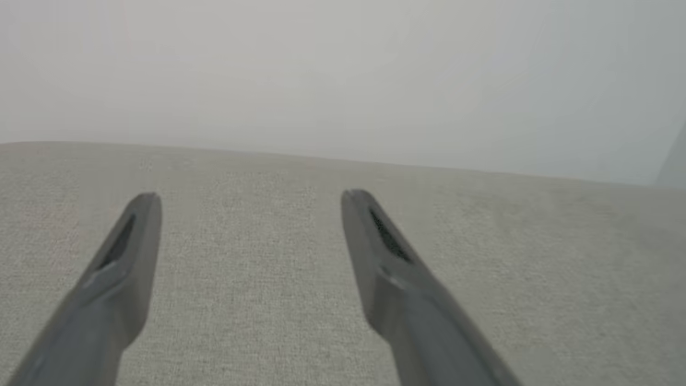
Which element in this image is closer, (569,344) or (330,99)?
(569,344)

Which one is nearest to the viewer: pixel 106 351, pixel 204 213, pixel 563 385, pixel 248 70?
pixel 106 351

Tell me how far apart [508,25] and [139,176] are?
0.542 m

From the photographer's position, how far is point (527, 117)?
0.751 metres

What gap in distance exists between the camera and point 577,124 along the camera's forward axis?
0.777m

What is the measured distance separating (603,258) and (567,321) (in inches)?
3.34

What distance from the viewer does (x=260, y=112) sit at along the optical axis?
0.652 metres

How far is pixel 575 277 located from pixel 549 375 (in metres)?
0.095

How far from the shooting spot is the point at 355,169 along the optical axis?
1.500ft

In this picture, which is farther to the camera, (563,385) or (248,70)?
(248,70)

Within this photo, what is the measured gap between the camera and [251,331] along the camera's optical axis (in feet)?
0.914

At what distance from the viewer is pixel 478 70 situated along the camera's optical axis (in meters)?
0.691

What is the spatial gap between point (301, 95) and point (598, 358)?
46.9cm

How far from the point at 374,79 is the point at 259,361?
0.487m

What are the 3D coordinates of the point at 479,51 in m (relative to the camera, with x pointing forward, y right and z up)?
(0.675, 0.195, 0.206)

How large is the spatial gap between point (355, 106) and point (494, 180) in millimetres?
269

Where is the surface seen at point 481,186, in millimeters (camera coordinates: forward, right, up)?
(456, 127, 8)

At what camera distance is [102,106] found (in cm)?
59.4

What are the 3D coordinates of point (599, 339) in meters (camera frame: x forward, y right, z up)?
(0.318, 0.154, -0.088)

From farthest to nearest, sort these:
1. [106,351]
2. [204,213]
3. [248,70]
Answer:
1. [248,70]
2. [204,213]
3. [106,351]

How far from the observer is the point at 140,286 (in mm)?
81

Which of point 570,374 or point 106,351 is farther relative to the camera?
point 570,374

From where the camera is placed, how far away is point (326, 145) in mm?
702
